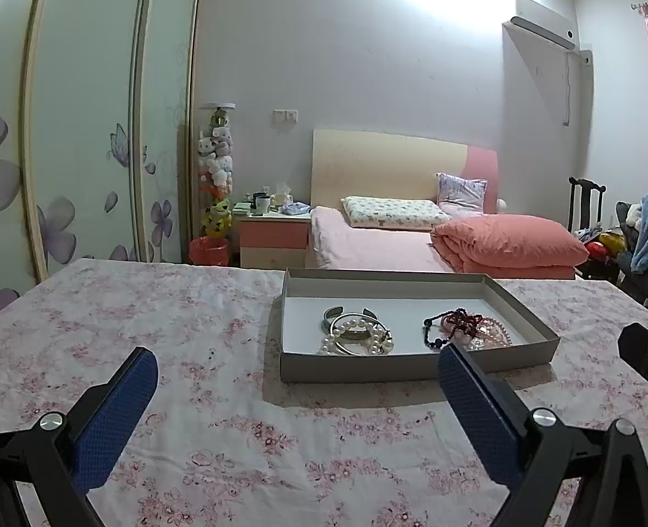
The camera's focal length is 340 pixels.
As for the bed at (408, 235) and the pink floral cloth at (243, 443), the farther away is the bed.
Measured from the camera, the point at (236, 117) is 2.2 metres away.
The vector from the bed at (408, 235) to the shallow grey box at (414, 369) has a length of 1.7 metres.
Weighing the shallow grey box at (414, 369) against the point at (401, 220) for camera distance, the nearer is the shallow grey box at (414, 369).
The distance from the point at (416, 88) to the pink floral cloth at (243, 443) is 2.6 metres.
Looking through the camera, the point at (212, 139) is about 2.0 metres away.
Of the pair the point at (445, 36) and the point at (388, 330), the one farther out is the point at (445, 36).
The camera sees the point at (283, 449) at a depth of 0.2 metres.
